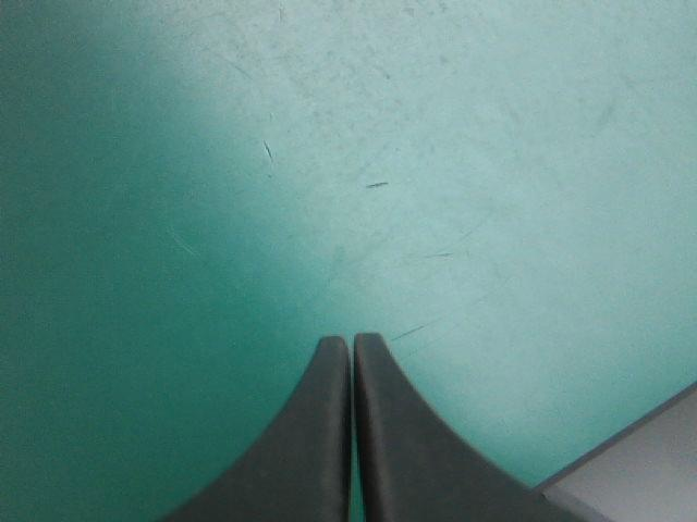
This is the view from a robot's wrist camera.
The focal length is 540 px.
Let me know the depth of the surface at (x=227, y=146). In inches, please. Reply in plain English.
9.4 inches.
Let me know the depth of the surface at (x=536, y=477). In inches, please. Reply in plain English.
7.7 inches.
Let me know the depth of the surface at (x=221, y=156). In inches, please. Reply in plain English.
9.4 inches.
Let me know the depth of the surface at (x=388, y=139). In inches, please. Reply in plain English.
9.1 inches.
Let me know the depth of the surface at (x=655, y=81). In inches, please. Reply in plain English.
8.8 inches.
